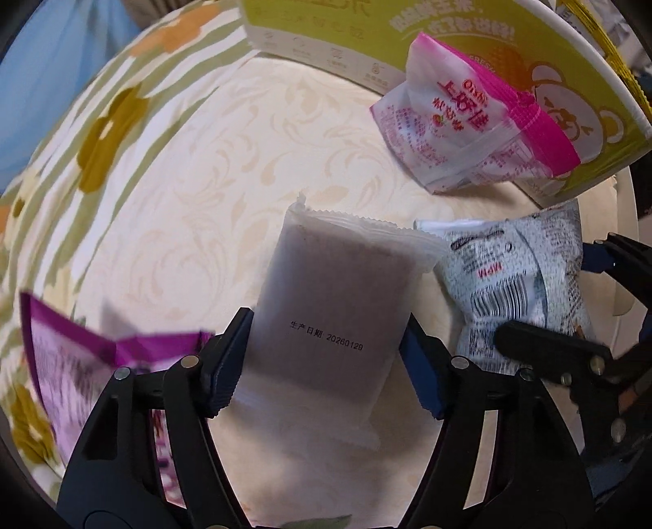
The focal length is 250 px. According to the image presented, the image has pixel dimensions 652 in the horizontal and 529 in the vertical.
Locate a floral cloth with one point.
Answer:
(98, 134)

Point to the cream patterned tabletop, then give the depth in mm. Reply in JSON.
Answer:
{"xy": [204, 171], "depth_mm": 154}

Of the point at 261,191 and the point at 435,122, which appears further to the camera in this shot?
the point at 261,191

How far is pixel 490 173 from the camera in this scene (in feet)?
0.340

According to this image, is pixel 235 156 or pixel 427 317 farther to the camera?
pixel 235 156

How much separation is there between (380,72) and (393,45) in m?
0.030

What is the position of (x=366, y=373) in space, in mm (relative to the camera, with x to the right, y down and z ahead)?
(17, 50, 92)

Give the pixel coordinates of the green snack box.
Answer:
(530, 53)

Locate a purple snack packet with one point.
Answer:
(94,379)

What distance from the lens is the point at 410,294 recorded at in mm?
98

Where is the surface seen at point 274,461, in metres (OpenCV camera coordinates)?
(-0.032, 0.134, 0.114)

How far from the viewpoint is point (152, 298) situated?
0.132m

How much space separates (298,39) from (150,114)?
0.421m

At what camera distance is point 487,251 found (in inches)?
3.80

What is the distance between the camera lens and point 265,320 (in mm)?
98

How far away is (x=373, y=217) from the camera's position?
14.4 centimetres

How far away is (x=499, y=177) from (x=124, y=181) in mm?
525

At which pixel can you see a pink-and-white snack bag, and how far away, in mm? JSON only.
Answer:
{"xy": [469, 122], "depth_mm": 84}

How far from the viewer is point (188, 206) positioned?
0.483ft

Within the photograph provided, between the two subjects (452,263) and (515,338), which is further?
(452,263)

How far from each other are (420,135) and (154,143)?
450 mm

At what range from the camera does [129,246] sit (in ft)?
0.465
